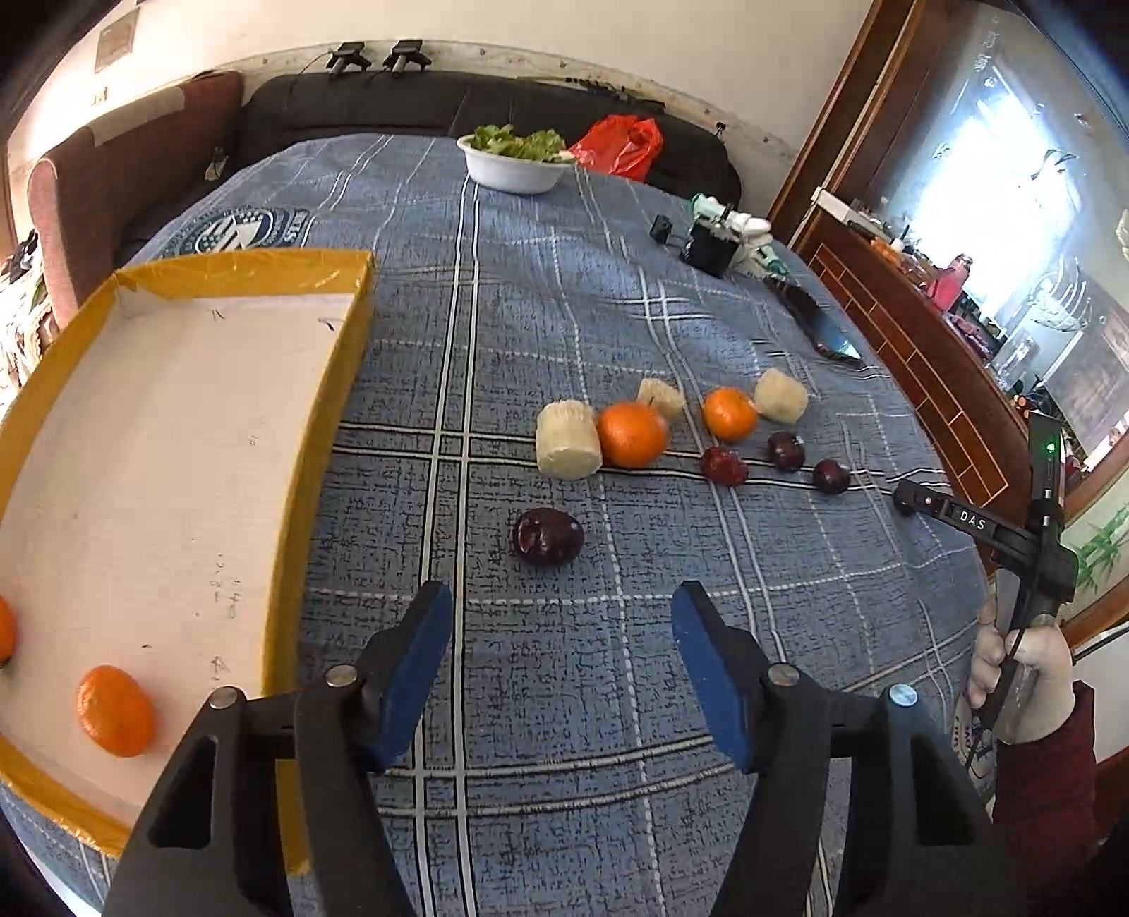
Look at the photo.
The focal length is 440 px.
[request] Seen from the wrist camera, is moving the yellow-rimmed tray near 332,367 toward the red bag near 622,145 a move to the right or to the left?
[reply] right
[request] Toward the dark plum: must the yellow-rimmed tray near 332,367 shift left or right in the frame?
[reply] right
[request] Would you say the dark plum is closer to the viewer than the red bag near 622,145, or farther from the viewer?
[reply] closer
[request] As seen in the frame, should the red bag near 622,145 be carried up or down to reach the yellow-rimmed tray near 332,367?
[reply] down
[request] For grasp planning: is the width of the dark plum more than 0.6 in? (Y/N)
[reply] Y
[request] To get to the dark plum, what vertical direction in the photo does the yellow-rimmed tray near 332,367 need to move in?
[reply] down
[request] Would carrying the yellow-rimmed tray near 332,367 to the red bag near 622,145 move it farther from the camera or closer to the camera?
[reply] farther
